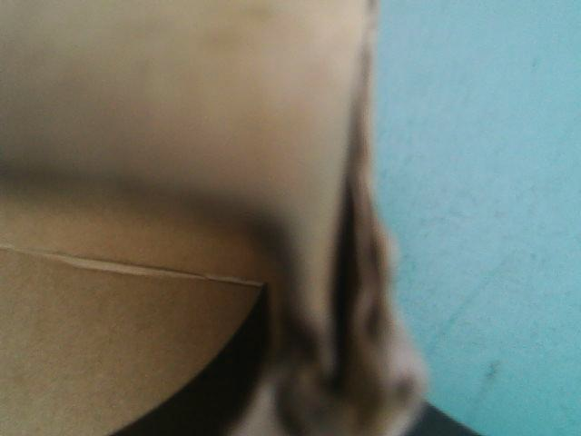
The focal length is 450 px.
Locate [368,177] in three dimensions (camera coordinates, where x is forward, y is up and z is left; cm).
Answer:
(21.9, 0.9, -3.8)

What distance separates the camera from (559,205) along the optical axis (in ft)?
0.714

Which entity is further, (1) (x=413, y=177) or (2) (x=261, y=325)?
(1) (x=413, y=177)

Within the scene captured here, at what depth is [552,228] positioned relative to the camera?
218 mm

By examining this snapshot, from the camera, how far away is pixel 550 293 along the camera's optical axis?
0.721ft

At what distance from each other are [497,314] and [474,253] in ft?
0.105

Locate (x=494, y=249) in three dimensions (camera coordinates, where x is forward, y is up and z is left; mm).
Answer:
(219, -25, -99)

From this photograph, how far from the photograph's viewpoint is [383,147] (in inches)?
8.62

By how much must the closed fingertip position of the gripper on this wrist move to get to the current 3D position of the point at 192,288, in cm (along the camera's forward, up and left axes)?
(7.8, -0.9, 4.4)

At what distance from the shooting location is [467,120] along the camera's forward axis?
0.713 ft

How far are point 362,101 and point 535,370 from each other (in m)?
0.156

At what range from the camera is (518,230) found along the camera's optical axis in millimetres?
219

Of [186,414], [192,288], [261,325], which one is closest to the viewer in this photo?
[186,414]

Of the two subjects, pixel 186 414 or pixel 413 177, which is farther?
pixel 413 177

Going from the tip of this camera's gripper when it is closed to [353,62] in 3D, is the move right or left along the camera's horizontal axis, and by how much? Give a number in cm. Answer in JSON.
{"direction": "right", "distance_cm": 2.9}

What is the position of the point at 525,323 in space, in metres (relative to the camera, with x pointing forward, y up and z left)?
(0.221, -0.062, -0.115)

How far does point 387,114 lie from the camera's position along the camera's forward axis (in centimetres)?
21.8

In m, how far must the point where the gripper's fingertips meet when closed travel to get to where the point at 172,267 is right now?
0.094

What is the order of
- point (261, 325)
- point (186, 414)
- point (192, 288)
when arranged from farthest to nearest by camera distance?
point (192, 288) > point (261, 325) > point (186, 414)

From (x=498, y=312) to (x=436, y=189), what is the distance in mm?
67

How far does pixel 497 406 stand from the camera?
22.3 cm

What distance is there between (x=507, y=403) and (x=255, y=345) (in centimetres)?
19.2

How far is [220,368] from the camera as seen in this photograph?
79 mm

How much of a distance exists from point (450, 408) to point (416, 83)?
0.528 feet

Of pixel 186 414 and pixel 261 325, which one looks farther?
pixel 261 325

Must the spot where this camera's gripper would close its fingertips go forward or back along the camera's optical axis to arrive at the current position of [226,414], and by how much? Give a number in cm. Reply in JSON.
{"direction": "back", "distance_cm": 5.7}

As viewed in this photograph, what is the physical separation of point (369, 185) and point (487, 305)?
0.268 feet
